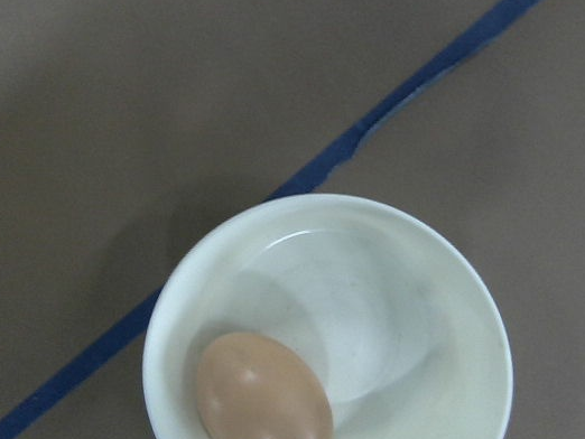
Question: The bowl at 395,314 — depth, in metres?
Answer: Roughly 0.209 m from the viewpoint.

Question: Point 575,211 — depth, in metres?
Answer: Roughly 0.201 m from the viewpoint.

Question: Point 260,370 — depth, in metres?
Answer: Roughly 0.199 m from the viewpoint.

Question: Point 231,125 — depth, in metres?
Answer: Roughly 0.207 m from the viewpoint.

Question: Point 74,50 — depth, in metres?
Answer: Roughly 0.207 m from the viewpoint.

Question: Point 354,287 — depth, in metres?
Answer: Roughly 0.209 m from the viewpoint.

